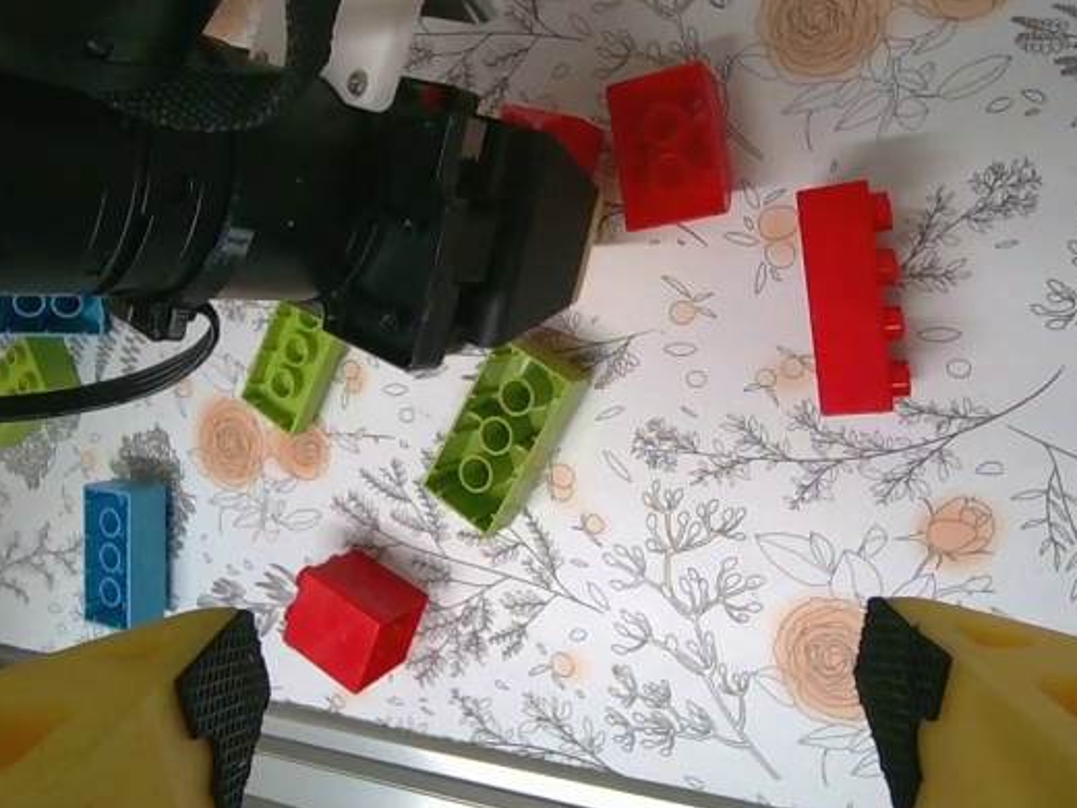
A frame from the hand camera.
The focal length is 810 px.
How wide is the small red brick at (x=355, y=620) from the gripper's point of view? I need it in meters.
0.052
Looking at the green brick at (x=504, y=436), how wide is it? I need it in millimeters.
36
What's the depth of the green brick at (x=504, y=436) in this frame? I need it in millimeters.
286
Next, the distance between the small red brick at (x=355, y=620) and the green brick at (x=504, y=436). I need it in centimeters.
8.8
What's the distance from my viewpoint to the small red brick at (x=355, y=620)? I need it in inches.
11.6
